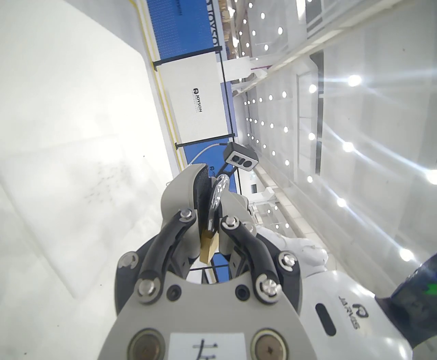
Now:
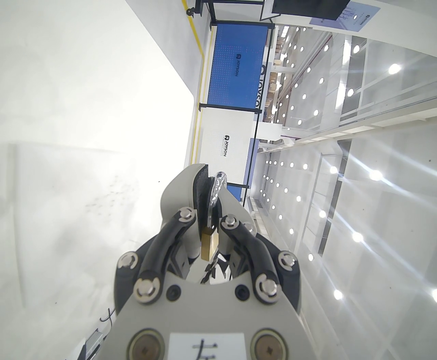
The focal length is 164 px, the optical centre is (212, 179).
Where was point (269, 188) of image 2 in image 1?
[256, 129]
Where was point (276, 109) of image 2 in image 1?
[237, 41]
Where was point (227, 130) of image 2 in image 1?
[194, 83]
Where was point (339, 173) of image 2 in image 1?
[319, 90]
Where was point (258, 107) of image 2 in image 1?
[217, 44]
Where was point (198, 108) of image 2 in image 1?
[154, 68]
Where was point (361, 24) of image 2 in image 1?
out of view
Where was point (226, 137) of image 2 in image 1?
[195, 90]
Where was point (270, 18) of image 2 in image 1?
out of view
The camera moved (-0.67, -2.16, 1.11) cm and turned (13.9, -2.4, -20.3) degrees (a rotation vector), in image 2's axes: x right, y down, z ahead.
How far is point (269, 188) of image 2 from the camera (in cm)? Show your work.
In image 1: (256, 129)
Lens distortion: small
Corrected for the turn = (256, 129) rotated by (-13.9, 2.4, 20.3) degrees = (269, 188)
Shift in x = 269 - 269 = 0 px, too small to triangulate
Estimated depth ≈ 720.2 cm
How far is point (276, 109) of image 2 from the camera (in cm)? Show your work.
In image 1: (237, 41)
Lens distortion: too large to triangulate
Estimated depth ≈ 674.2 cm
